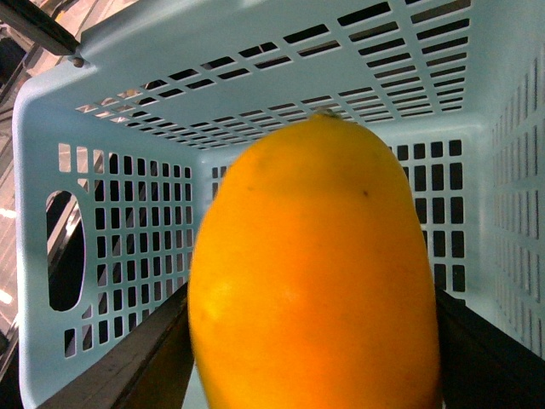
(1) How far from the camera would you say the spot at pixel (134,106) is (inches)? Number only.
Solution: 9.7
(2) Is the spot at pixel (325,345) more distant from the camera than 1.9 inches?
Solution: yes
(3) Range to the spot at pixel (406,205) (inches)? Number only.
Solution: 3.0
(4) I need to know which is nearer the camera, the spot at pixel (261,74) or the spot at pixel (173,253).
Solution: spot at pixel (261,74)
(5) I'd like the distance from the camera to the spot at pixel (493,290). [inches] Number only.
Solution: 9.7
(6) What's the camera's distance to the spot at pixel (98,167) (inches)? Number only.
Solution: 11.7
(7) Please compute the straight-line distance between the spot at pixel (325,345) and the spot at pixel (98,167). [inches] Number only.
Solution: 11.5
